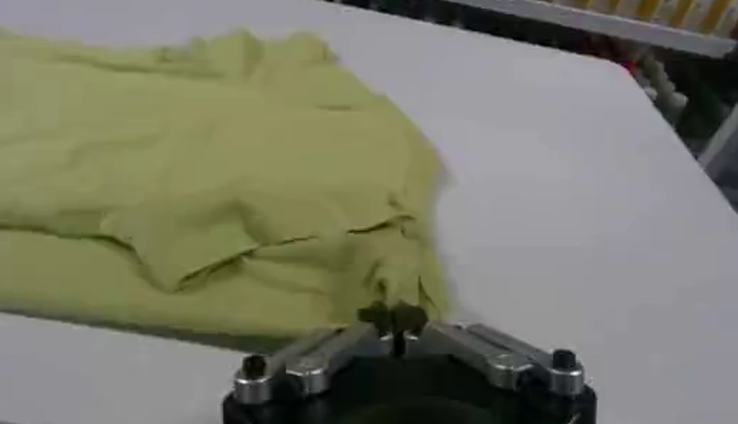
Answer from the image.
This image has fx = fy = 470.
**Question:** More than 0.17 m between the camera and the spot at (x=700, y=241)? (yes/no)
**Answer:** yes

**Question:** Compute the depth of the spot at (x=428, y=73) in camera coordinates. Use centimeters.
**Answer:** I'd estimate 51.5 cm.

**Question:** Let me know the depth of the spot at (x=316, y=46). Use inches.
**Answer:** It's about 19.4 in away.

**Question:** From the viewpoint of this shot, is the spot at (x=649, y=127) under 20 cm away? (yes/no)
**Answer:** no

